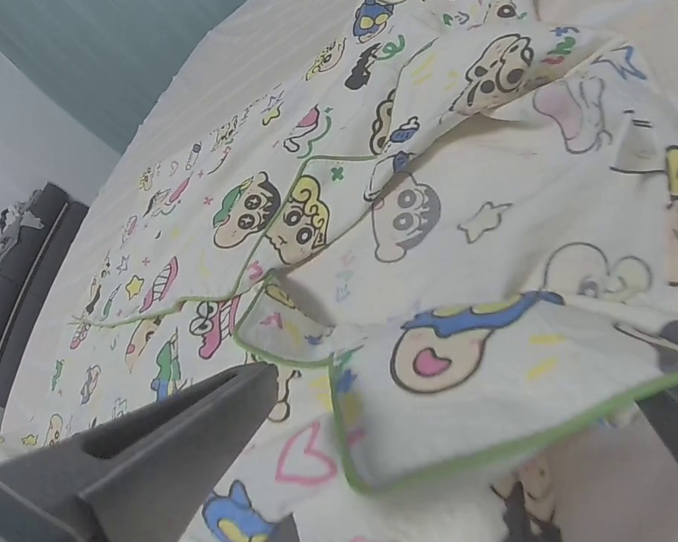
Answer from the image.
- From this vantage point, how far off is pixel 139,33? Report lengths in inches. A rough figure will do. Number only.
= 62
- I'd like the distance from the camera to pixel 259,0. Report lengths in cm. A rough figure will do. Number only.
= 94
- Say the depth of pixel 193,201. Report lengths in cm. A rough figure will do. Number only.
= 35
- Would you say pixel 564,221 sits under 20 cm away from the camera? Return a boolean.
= True
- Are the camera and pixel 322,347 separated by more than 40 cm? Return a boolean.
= False
